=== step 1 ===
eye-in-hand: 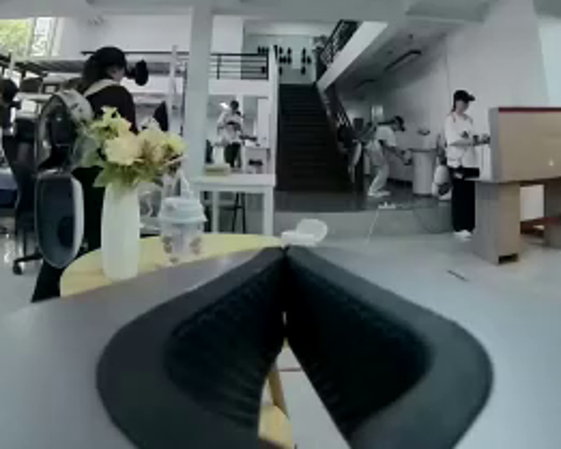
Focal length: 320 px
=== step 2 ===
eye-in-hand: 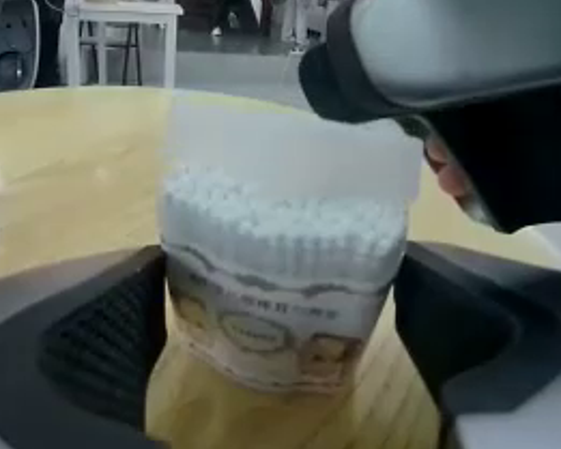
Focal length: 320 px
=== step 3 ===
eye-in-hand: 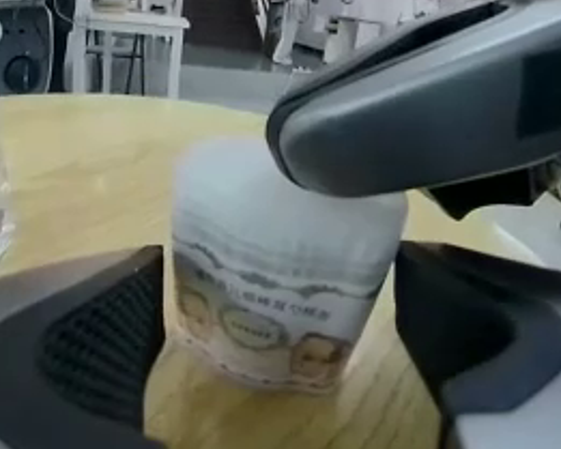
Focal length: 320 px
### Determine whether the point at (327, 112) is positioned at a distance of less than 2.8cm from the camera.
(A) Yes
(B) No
(B)

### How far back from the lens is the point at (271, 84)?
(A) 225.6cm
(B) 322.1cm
(B)

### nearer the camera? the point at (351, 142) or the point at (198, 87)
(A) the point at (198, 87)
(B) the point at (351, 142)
(B)

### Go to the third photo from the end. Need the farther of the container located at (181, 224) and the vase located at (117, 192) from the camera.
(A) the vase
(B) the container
(B)

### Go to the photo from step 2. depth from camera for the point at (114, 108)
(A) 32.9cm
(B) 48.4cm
(A)

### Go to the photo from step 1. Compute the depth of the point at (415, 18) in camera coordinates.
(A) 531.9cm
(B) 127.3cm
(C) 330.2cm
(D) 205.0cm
(C)

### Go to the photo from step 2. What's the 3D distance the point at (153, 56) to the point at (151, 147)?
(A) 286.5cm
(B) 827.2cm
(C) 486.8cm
(A)

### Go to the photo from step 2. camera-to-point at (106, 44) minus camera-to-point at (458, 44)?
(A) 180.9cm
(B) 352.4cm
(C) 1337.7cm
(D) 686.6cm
(A)

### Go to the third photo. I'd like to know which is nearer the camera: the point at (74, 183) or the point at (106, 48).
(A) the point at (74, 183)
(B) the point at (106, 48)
(A)

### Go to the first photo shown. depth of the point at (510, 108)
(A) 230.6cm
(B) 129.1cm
(A)

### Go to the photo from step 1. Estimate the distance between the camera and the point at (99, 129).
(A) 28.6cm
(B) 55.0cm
(B)

